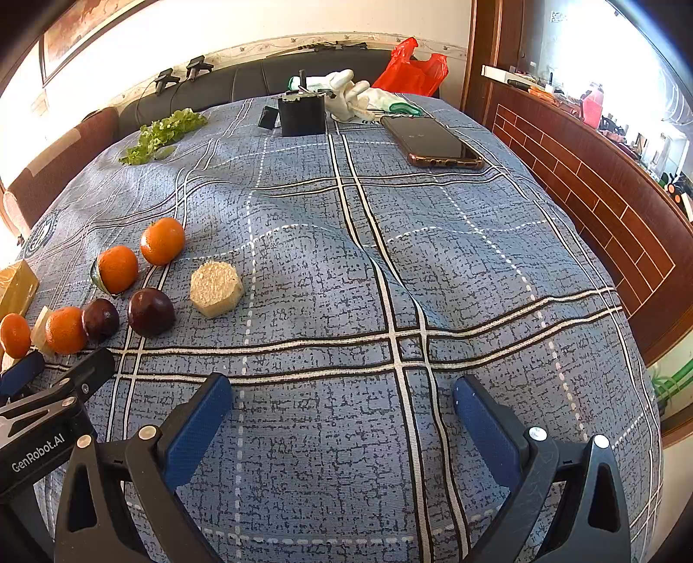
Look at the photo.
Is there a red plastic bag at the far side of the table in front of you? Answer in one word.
Yes

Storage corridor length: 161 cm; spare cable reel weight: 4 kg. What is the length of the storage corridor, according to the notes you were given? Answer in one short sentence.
The storage corridor is 161 cm long.

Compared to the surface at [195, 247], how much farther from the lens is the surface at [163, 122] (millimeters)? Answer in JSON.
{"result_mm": 159}

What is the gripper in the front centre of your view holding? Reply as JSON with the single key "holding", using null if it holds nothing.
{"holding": null}

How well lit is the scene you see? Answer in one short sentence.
The scene is brightly lit, with a very bright area at the upper right.

